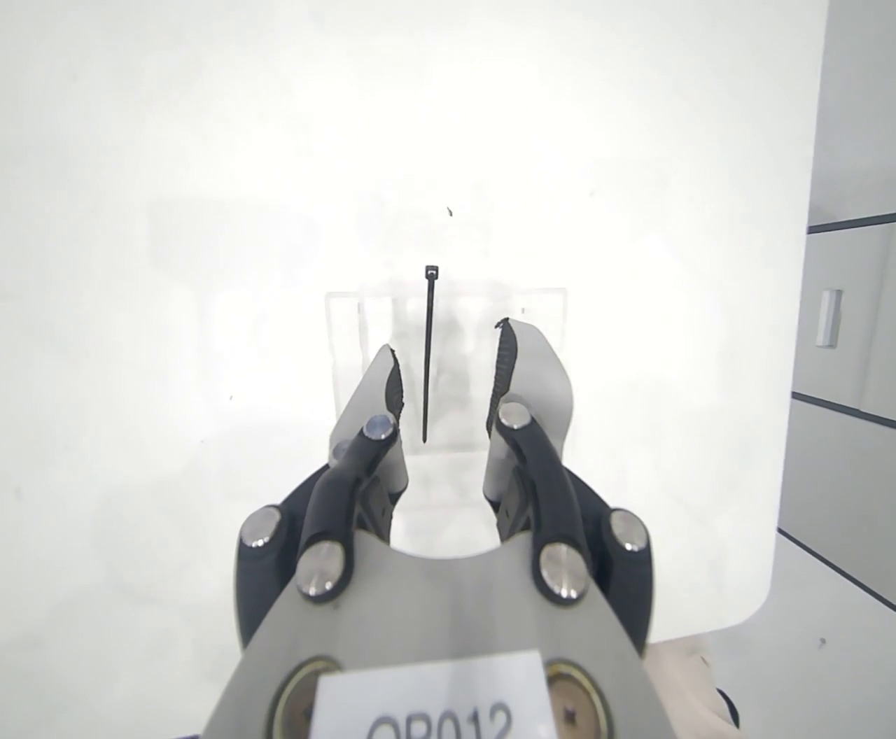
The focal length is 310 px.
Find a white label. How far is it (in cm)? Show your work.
Position in the image: (495, 696)
Endpoints: (316, 694), (547, 694)
Apparent size = 547 - 316 = 231 px
Real size: about 3.2 cm
Distance = focal length * real size / apparent size = 310 * 3.2 / 231 = 4.3 cm
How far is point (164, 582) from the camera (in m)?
0.174
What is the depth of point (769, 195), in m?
0.167
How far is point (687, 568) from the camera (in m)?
0.210
